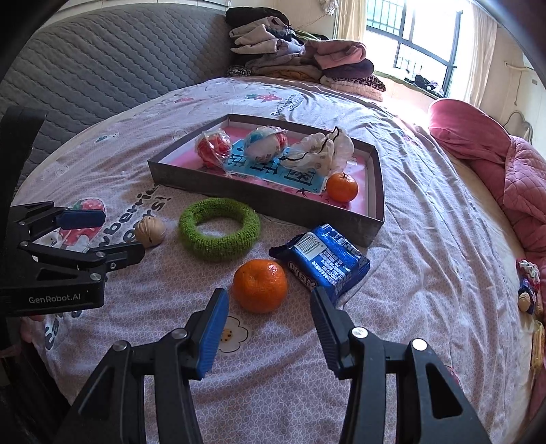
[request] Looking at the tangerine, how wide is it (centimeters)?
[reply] Approx. 4.0cm
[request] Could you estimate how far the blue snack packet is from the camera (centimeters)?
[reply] Approx. 16.1cm
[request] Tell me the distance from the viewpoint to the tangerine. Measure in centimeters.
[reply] Approx. 13.7cm
